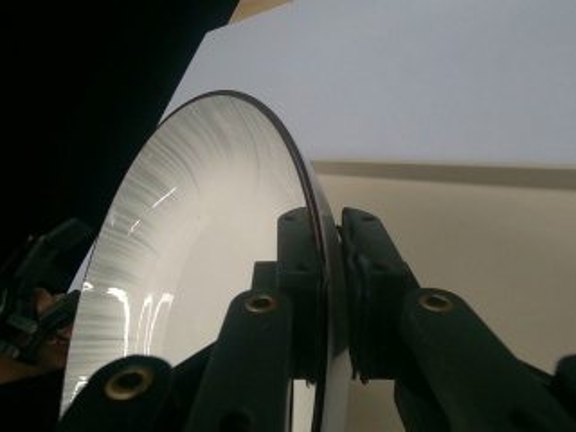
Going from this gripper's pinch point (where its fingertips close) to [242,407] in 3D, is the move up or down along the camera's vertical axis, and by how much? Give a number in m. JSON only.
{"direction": "down", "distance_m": 0.017}

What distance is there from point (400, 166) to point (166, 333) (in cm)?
16.6

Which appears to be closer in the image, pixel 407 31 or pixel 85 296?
pixel 85 296

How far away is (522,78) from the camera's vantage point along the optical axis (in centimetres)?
22.7

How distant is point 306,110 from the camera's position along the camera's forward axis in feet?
1.16

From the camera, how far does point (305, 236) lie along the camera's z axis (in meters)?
0.09

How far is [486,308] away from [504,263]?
0.078ft

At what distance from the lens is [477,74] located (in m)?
0.25

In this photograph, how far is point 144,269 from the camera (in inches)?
8.22

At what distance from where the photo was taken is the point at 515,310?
177mm

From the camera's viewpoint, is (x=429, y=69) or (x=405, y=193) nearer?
(x=405, y=193)

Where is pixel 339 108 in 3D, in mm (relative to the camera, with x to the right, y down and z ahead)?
(43, -89, 324)

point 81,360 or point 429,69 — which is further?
point 429,69

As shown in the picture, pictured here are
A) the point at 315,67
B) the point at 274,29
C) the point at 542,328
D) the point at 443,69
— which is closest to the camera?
the point at 542,328

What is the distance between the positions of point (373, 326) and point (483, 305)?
0.448ft

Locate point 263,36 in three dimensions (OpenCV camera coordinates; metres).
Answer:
(-0.029, -0.218, 0.474)

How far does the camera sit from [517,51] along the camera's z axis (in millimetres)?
236

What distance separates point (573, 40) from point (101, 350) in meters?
0.31

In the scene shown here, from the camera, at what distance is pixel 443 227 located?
216 mm

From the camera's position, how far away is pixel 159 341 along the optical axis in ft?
0.67

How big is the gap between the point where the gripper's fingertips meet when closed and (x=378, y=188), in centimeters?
15.6

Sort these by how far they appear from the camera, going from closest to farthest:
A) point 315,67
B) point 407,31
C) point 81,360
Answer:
point 81,360 < point 407,31 < point 315,67

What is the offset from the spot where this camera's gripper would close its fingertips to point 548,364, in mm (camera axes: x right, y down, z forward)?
(98, 55, 48)

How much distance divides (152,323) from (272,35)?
37.3cm

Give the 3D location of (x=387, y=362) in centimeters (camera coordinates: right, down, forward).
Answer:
(2.0, 2.9, 7.8)

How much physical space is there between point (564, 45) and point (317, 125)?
0.18 meters

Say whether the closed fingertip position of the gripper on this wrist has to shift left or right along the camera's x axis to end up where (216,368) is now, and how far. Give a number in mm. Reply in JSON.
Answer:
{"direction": "left", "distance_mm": 20}
